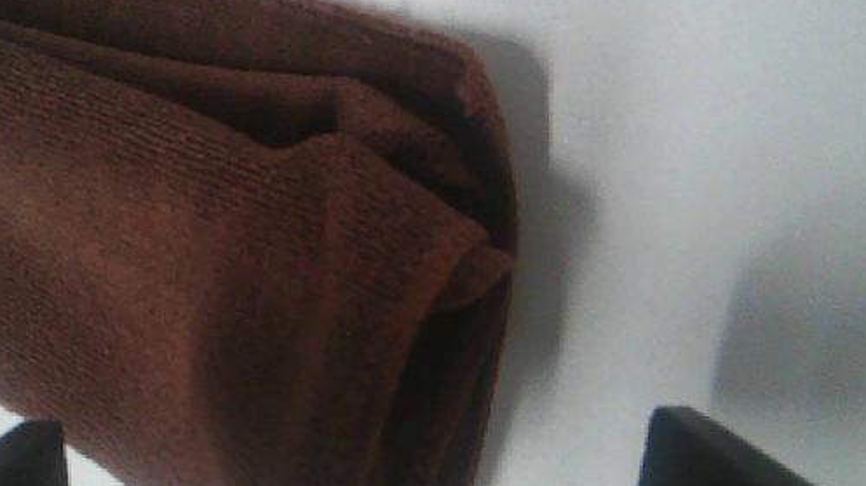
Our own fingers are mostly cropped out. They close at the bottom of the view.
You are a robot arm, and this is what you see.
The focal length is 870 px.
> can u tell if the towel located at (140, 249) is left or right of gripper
left
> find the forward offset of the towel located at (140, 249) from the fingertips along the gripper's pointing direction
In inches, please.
around 1.7 in
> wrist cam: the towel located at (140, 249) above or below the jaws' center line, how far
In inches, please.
up 0.7 in
